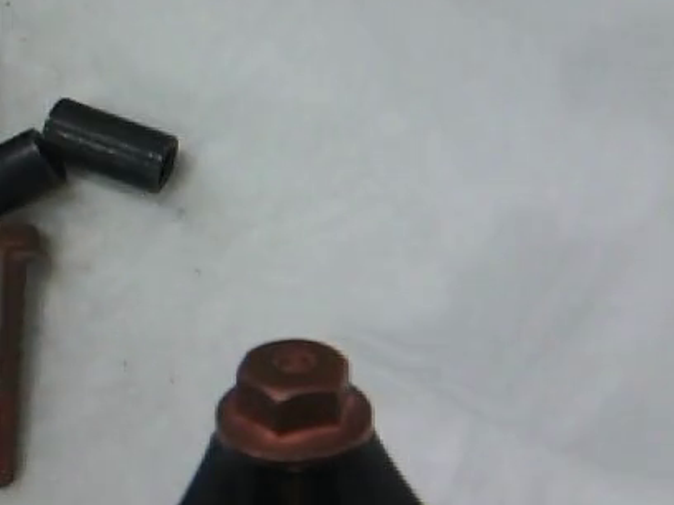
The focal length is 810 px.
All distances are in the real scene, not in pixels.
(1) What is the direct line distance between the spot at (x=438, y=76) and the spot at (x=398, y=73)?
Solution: The actual distance between the spot at (x=438, y=76) and the spot at (x=398, y=73) is close to 1.2cm.
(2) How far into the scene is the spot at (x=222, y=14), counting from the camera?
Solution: The spot at (x=222, y=14) is at a depth of 24.0cm.
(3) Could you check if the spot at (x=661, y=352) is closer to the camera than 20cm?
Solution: No
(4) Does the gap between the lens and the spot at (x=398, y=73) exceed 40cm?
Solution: No
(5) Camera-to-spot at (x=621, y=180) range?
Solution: Seen from the camera, the spot at (x=621, y=180) lies at a depth of 24.1cm.
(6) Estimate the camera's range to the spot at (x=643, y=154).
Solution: The distance from the camera to the spot at (x=643, y=154) is 24.2cm.
